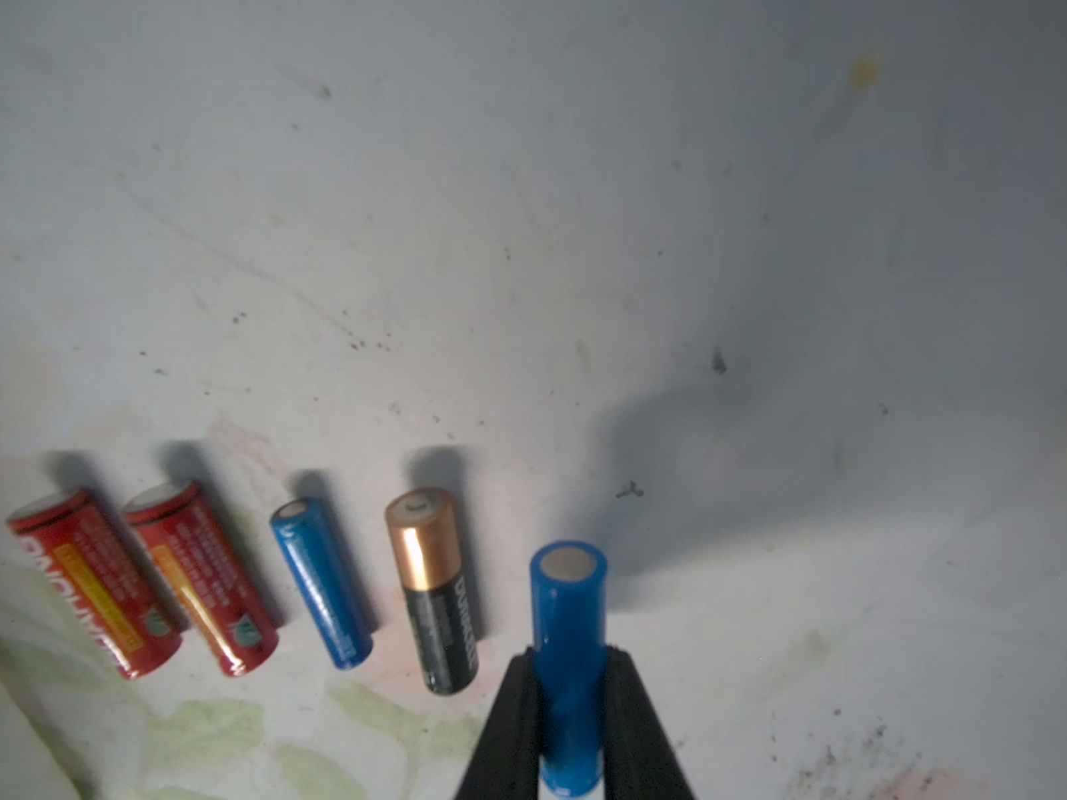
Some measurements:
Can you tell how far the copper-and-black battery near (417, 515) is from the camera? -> It's roughly 9.4 centimetres from the lens.
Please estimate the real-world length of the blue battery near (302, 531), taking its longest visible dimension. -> 4.4 centimetres.
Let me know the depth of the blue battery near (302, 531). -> Its depth is about 10.0 centimetres.
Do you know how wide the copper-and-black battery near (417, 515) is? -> 1.3 centimetres or so.
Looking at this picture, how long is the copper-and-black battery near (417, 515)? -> Roughly 5.0 centimetres.
